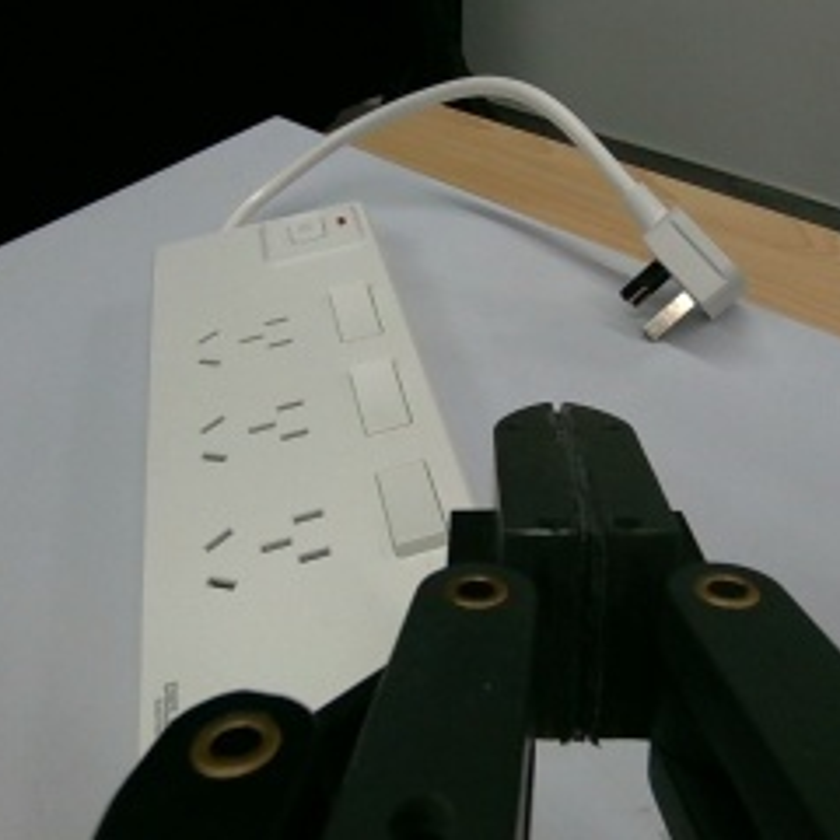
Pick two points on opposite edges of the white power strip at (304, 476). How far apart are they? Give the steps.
Physical size ≈ 8.9 cm
Edge pixels: (147, 473), (462, 481)
Size in the image = √((462 - 147)² + (481 - 473)²) = 315 px
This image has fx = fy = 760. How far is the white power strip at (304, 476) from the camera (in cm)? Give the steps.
Depth = focal length · physical size / size in the image = 760 · 8.9 / 315 = 21.5 cm
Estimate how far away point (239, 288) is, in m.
0.273
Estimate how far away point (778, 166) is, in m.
1.326
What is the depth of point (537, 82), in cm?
151.0
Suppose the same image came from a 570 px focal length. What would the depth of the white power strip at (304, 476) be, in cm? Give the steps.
Depth = focal length · physical size / size in the image = 570 · 8.9 / 315 = 16.1 cm
